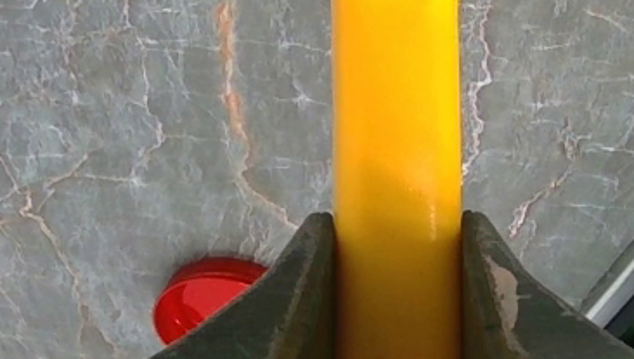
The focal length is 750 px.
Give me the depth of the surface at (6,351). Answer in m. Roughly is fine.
It's about 0.38 m away.
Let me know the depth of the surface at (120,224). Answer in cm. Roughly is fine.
About 31 cm.
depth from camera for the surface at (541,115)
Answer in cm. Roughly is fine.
I'd estimate 24 cm.
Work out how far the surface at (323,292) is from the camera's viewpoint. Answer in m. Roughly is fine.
0.11 m, roughly.
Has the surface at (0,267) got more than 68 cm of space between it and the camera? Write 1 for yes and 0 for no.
0
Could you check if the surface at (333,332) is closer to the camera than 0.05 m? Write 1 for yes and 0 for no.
0
